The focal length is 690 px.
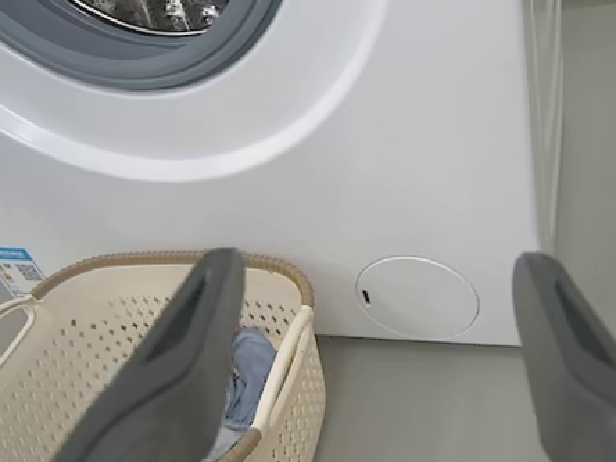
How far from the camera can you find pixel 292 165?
20.59 inches

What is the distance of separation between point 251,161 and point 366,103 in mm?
117

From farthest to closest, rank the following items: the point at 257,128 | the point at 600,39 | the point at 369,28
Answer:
1. the point at 600,39
2. the point at 257,128
3. the point at 369,28

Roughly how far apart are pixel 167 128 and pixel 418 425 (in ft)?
1.043

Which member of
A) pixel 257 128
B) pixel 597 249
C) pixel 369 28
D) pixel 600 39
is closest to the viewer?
pixel 369 28

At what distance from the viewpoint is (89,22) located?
56.2 cm

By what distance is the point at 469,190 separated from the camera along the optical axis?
1.591 feet

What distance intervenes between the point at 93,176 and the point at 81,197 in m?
0.036

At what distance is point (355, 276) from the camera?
585 millimetres

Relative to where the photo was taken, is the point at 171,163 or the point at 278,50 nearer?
the point at 278,50

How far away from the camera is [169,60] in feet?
1.689

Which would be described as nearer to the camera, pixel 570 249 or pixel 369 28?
pixel 369 28

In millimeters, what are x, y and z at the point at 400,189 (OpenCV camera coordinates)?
(67, -31, 505)

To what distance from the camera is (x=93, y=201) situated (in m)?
0.627

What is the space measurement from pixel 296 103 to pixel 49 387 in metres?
0.352

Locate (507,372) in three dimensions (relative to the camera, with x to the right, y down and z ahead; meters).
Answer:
(0.169, 0.120, 0.596)

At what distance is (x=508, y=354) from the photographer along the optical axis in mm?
609

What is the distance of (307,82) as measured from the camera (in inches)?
19.11

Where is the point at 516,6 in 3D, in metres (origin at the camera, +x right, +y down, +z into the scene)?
(0.120, -0.130, 0.383)

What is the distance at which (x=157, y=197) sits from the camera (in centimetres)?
59.8

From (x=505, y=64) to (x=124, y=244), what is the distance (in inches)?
15.71

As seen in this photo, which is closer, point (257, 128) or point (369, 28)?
point (369, 28)

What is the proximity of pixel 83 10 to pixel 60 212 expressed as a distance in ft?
0.626
